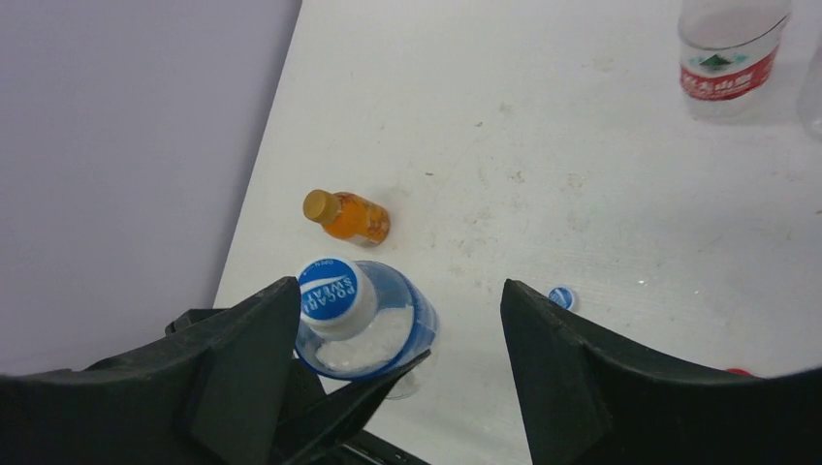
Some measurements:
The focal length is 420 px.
From the fingertips, the nearer of the blue-and-white bottle cap at (x=337, y=304) and the gold cap at (x=321, y=203) is the blue-and-white bottle cap.
To line up with the small orange bottle, the gripper must shift left.
Along the tool axis, the small orange bottle sits beyond the tool tip by 275 mm.
